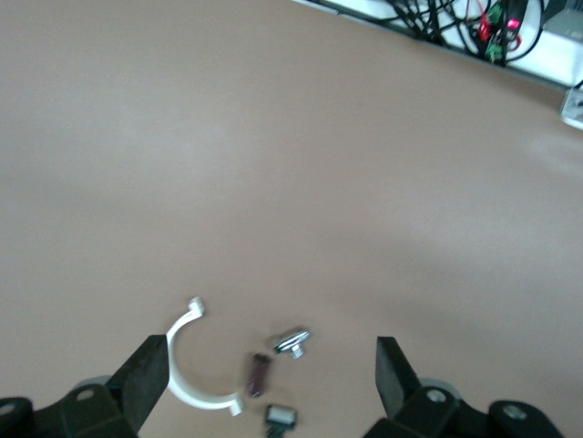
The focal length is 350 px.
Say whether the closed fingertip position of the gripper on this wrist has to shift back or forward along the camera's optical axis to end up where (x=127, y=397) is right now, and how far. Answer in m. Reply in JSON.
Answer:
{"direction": "back", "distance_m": 0.048}

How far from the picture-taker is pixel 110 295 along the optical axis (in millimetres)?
570

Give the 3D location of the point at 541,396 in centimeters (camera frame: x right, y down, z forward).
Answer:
(41.6, 29.2, 58.9)

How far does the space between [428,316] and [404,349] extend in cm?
6.8

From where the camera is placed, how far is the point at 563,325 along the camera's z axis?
579mm

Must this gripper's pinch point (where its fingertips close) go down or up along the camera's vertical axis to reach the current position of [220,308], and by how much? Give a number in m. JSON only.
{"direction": "down", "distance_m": 0.077}

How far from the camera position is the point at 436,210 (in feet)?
1.839

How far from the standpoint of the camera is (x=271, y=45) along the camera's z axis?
0.537 meters

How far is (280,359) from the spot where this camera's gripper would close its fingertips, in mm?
448

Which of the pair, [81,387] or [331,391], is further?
[331,391]

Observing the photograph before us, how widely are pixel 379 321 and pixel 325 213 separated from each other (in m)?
0.197

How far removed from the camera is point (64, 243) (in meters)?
0.562

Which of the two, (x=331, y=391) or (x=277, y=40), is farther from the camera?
(x=331, y=391)

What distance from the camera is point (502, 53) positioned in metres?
0.529

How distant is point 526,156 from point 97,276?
0.712m

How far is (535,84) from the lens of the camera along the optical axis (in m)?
0.544

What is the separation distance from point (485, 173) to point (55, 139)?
68.0 centimetres

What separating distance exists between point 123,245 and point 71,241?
0.275 feet

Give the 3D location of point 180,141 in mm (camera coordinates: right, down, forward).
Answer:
(-177, -126, 549)

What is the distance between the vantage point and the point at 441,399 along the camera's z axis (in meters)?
0.102

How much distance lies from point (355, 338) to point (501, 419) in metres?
0.506

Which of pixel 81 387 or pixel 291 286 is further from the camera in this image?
pixel 291 286

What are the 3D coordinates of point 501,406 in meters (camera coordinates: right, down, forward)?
(0.059, 0.052, 0.099)

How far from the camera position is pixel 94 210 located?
558 mm

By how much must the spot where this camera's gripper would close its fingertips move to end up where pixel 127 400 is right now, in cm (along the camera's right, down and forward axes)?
(-4.5, -0.3, -4.8)
